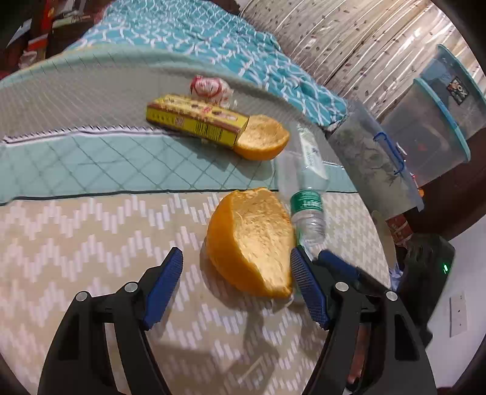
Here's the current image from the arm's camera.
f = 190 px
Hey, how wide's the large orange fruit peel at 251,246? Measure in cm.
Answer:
About 7.0 centimetres, judging by the image.
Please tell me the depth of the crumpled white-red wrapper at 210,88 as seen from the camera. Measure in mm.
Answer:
The camera is 233 millimetres from the crumpled white-red wrapper at 210,88.
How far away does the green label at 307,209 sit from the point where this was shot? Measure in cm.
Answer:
Approximately 19.6 centimetres.
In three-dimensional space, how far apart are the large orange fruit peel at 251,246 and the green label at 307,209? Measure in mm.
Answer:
approx 101 millimetres
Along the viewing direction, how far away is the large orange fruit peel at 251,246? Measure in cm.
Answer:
Close to 12.4 centimetres.
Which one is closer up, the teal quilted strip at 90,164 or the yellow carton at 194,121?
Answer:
The teal quilted strip is the nearer one.
